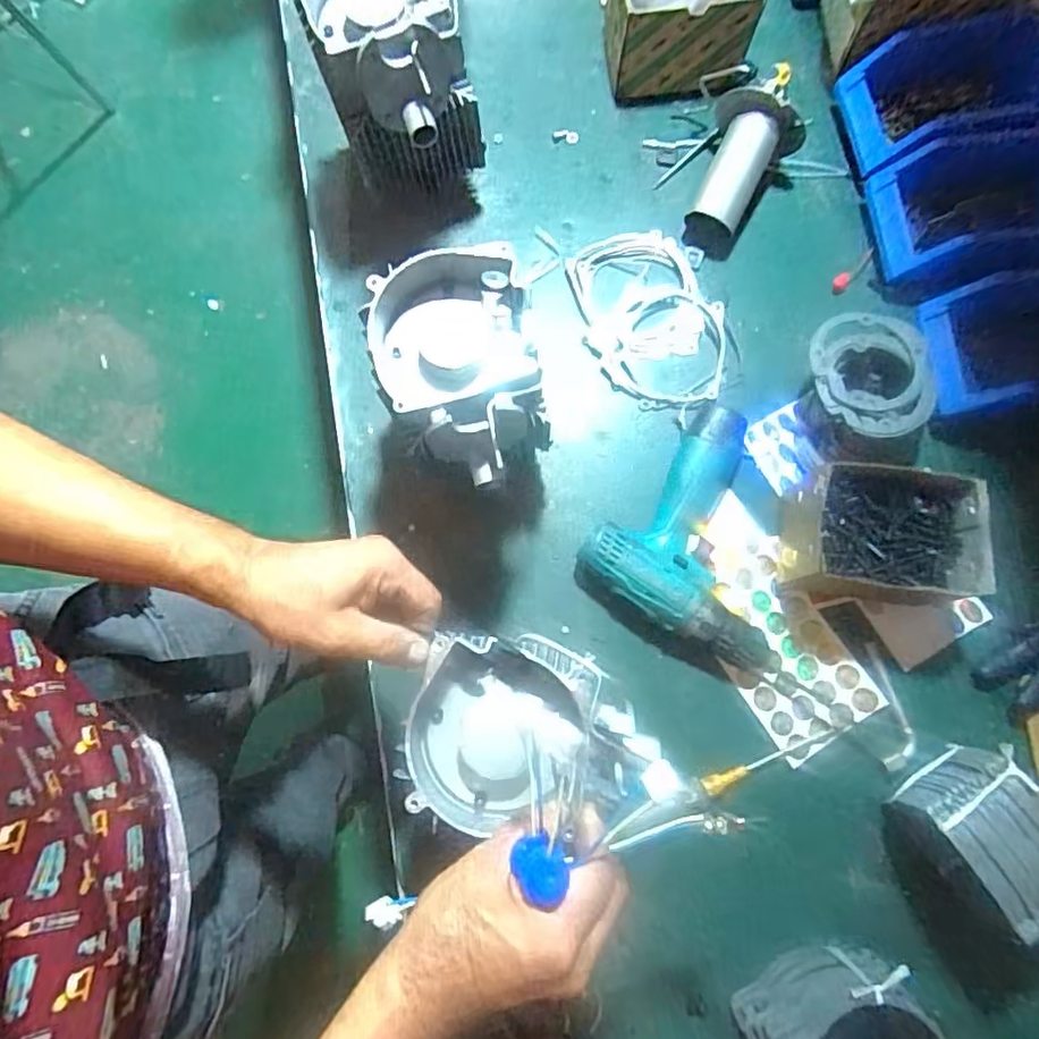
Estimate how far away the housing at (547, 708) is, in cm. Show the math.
Edges: (402, 738), (649, 740)
Actual size ≈ 15.6 cm
Apparent size = √((649 - 402)² + (740 - 738)²) = 247 px
Focal length ≈ 650 px
Distance from the camera = focal length × actual size / apparent size = 650 × 15.6 / 247 = 41.1 cm
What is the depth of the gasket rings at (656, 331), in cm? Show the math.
Edges: (657, 231), (657, 408)
Actual size ≈ 17.7 cm
Apparent size = 408 - 231 = 177 px
Distance from the camera = focal length × actual size / apparent size = 650 × 17.7 / 177 = 65.0 cm
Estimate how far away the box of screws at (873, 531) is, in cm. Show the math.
Edges: (779, 531), (991, 535)
Actual size ≈ 18.5 cm
Apparent size = √((991 - 779)² + (535 - 531)²) = 212 px
Distance from the camera = focal length × actual size / apparent size = 650 × 18.5 / 212 = 56.7 cm
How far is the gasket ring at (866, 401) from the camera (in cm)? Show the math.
Edges: (873, 313), (874, 439)
Actual size ≈ 11.3 cm
Apparent size = √((874 - 873)² + (439 - 313)²) = 126 px
Distance from the camera = focal length × actual size / apparent size = 650 × 11.3 / 126 = 58.3 cm
